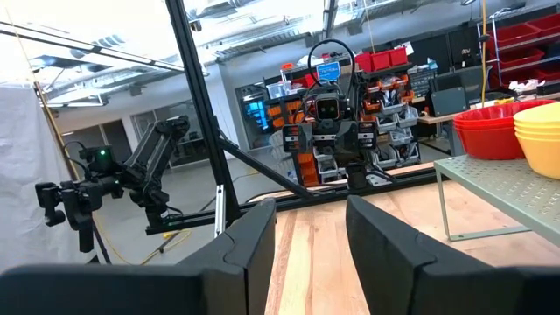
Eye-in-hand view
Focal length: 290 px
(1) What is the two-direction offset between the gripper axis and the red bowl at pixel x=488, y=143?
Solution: Right by 26.4 centimeters, then down by 5.5 centimeters.
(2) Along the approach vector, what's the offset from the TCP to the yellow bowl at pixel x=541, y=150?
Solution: Approx. 15.3 centimeters.
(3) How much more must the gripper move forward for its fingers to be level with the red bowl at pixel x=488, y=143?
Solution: Approx. 26.0 centimeters.
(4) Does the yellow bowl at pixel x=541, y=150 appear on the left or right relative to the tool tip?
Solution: Right.
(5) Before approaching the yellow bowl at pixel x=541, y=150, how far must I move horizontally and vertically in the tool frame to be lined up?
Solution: Right by 23.1 centimeters, then down by 2.8 centimeters.
